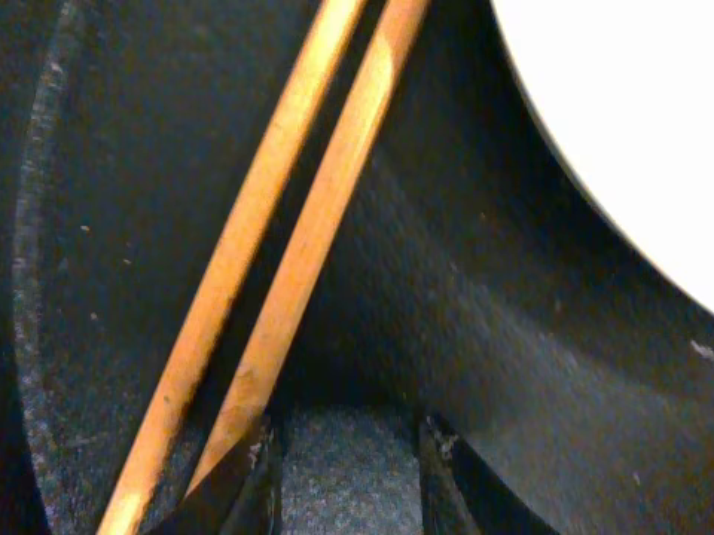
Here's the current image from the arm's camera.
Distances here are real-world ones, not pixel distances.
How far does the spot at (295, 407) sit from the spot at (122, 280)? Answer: approximately 46 millimeters
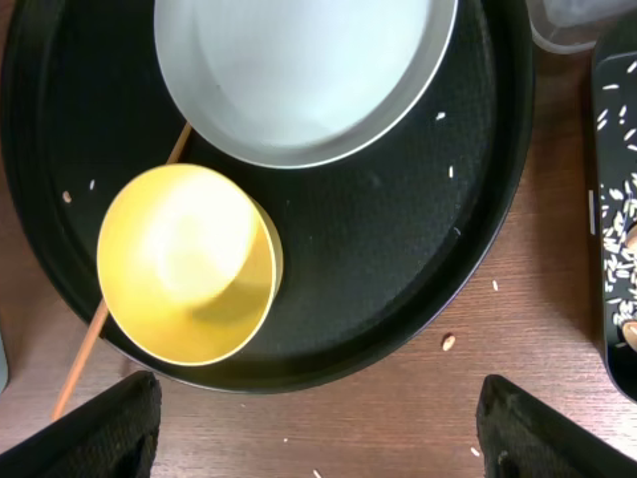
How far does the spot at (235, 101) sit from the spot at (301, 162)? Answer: approximately 63 millimeters
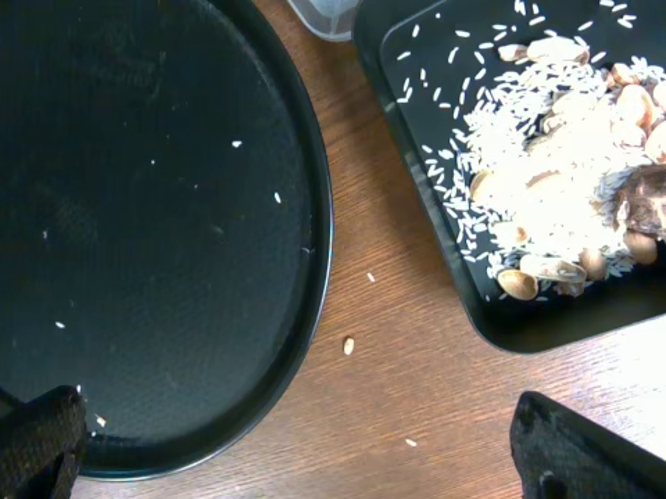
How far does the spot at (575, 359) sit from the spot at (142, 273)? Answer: approximately 265 millimeters
